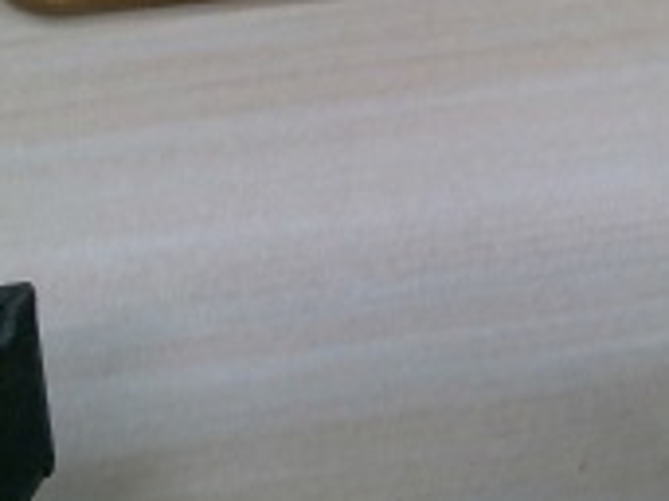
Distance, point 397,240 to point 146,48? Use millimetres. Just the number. 54
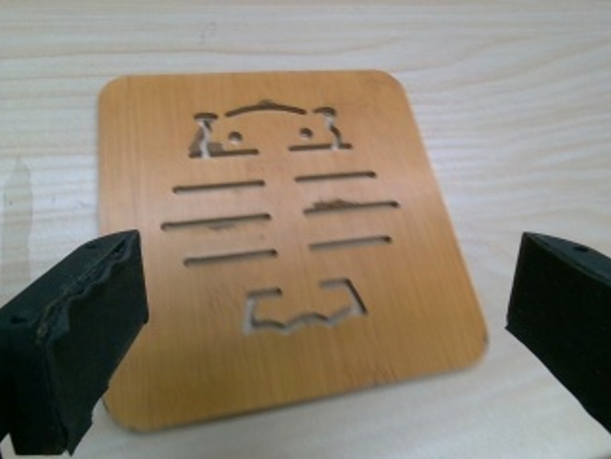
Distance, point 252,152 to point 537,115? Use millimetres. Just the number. 153
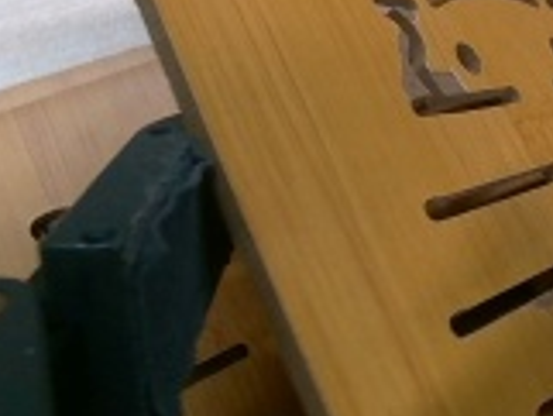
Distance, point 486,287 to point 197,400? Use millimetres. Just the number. 52
